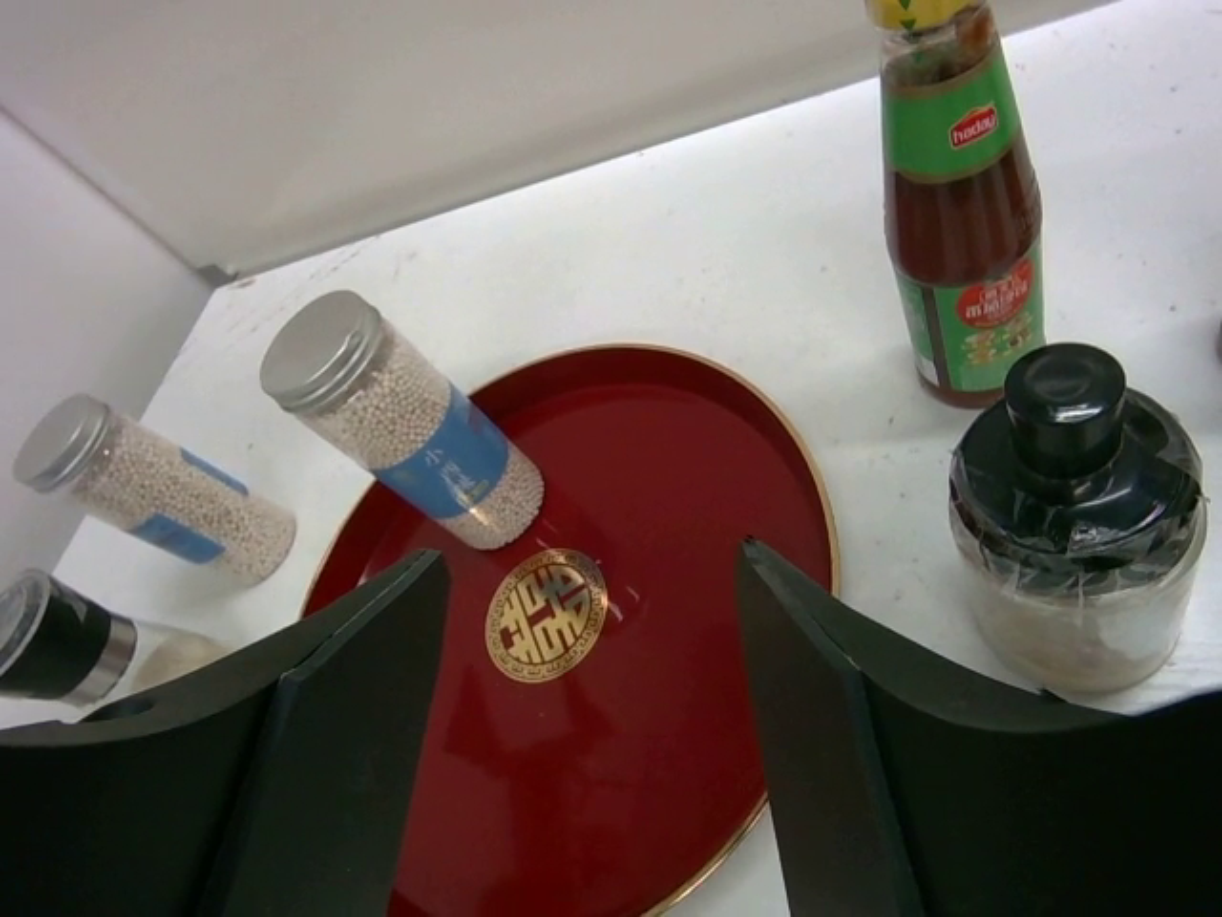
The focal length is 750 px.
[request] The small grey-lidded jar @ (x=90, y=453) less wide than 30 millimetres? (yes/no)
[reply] No.
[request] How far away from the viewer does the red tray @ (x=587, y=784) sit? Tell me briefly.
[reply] Approximately 320 millimetres.
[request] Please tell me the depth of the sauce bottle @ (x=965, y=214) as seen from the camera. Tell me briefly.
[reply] Its depth is about 246 millimetres.
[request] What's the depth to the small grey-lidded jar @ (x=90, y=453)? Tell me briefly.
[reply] I'd say 403 millimetres.
